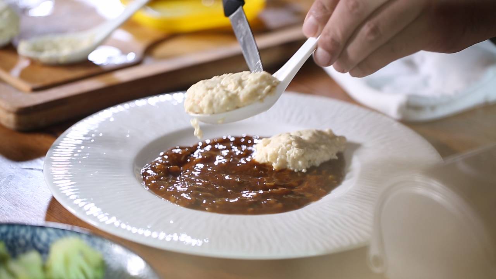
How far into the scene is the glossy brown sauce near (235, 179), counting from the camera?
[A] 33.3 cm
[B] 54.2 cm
B
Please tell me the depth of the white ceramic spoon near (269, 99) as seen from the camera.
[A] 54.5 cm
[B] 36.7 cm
A
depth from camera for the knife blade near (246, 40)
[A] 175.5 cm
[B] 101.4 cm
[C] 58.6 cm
C
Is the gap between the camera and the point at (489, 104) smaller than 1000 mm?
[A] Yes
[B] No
A
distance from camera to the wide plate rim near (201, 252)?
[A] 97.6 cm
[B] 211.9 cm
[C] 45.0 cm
C
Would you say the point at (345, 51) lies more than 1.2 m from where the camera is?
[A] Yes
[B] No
B
